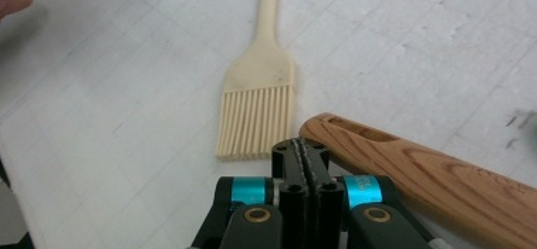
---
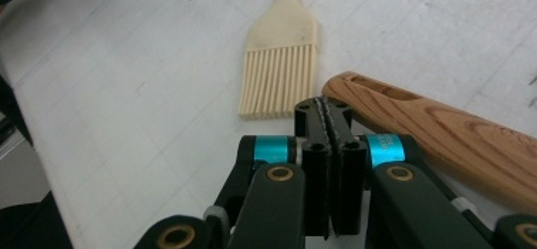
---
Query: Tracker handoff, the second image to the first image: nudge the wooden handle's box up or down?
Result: down
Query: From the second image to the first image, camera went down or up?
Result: up
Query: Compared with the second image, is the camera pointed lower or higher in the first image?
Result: higher
